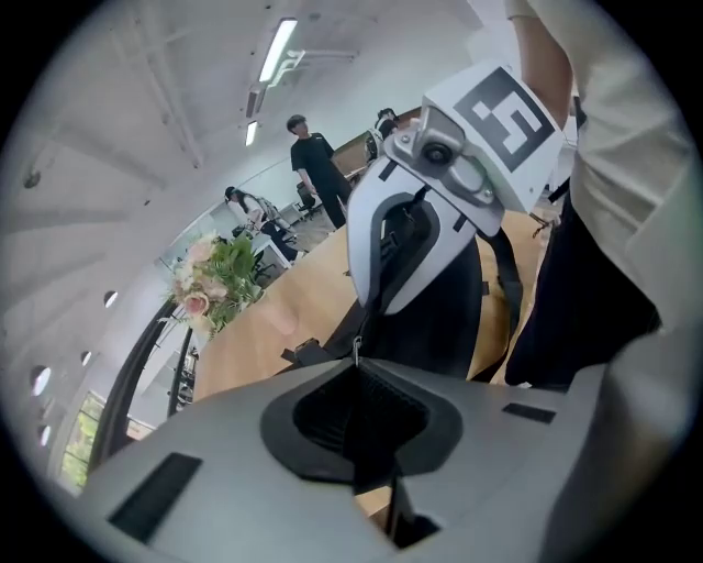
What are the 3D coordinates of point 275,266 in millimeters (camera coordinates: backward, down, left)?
(-3211, -276, 1571)

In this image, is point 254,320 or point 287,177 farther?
point 287,177

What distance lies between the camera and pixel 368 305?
125mm

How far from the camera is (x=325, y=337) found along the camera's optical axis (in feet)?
1.193

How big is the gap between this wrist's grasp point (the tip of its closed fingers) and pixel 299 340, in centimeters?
32.7

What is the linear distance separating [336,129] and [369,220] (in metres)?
4.364

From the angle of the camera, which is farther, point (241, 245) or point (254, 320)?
point (254, 320)

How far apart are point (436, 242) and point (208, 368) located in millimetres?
794

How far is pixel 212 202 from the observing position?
147.53 inches

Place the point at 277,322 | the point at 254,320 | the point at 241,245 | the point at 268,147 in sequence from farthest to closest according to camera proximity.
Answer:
the point at 268,147 → the point at 254,320 → the point at 277,322 → the point at 241,245

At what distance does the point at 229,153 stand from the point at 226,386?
18.886 feet

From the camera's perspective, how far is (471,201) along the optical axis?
3.76 inches

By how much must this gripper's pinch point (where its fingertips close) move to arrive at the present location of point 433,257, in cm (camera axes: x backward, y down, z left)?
(-0.3, -7.0, -5.1)

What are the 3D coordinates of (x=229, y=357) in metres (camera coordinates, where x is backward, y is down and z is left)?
(-0.461, 0.267, 0.421)

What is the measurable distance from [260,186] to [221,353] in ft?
17.439

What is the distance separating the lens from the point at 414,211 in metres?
0.117

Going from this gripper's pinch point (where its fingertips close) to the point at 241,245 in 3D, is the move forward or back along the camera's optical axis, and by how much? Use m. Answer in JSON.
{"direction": "forward", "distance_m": 0.207}

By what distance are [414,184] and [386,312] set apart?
0.315 feet

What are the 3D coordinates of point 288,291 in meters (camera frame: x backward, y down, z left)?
(-0.594, 0.044, 0.237)

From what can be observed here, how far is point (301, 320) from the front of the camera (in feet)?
1.455

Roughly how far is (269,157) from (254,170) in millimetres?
596

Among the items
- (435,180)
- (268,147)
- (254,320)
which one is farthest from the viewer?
(268,147)

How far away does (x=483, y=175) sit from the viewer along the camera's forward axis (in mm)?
79

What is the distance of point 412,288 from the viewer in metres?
0.119

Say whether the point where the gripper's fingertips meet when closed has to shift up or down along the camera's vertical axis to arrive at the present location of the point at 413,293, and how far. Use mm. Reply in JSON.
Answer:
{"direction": "up", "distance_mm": 44}

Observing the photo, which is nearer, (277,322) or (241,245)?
(241,245)

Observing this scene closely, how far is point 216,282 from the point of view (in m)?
0.237
